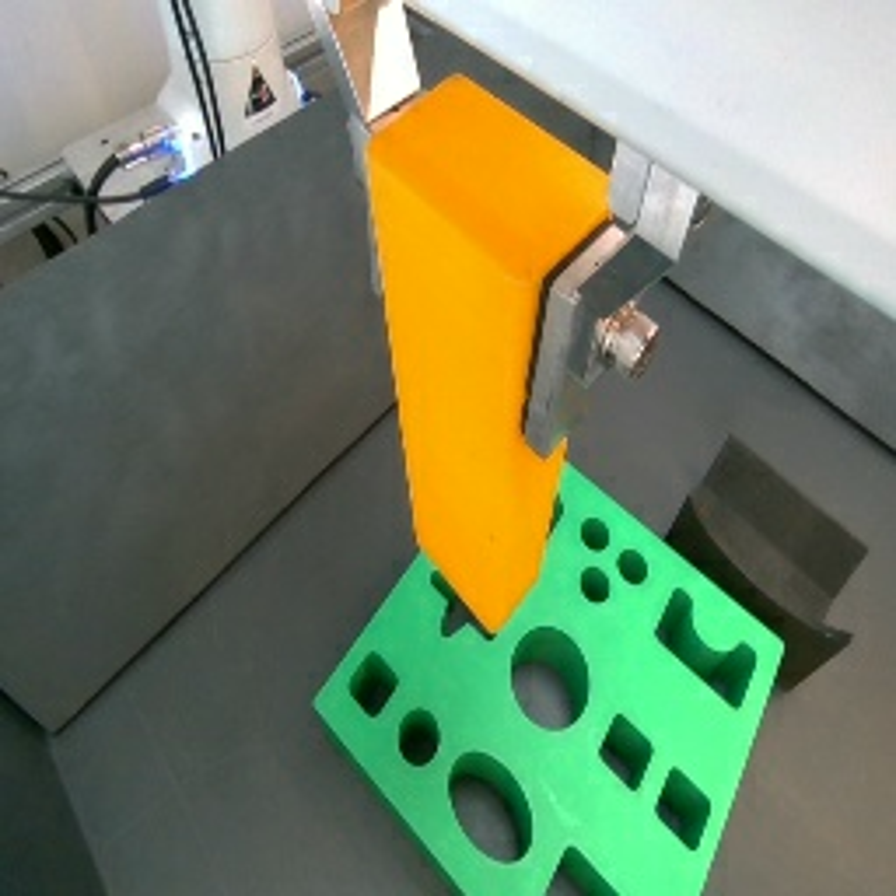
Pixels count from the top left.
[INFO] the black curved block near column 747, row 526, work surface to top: 0.064 m
